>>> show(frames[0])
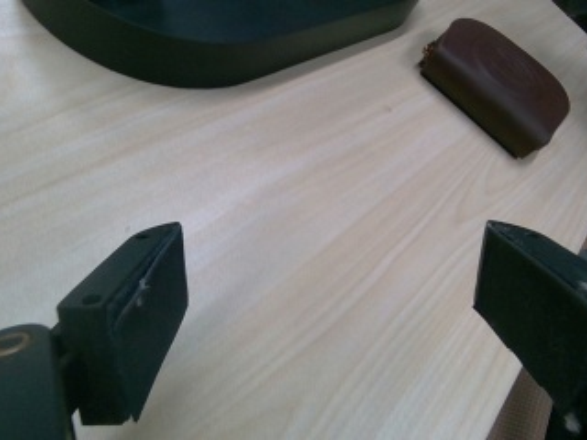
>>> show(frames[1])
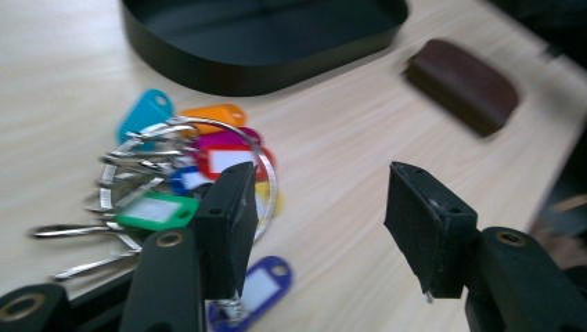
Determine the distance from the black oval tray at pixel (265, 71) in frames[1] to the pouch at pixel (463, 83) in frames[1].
187 millimetres
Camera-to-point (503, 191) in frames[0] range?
257 millimetres
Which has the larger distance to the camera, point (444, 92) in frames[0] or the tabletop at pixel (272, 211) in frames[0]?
point (444, 92) in frames[0]
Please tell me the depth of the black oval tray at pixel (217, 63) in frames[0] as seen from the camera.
186 millimetres
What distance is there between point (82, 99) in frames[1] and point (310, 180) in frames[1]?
149 millimetres
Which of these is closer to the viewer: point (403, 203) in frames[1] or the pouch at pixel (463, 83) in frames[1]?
point (403, 203) in frames[1]
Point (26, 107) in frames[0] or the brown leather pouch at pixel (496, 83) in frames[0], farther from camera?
the brown leather pouch at pixel (496, 83) in frames[0]
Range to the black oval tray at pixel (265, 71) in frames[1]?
205 millimetres
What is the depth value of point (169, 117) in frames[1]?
183 millimetres
